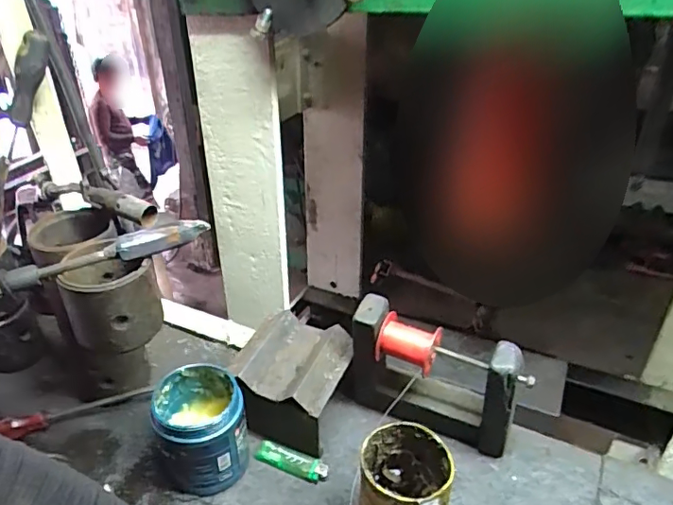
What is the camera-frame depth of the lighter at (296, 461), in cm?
56.0
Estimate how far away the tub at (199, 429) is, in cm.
54.9
